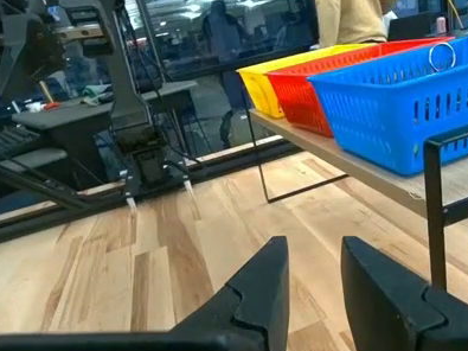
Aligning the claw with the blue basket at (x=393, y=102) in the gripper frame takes 4.4 centimeters right and 2.7 centimeters up.
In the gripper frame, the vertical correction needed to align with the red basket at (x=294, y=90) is 1.4 centimeters up.
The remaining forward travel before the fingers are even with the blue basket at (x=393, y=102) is 10.3 centimeters.
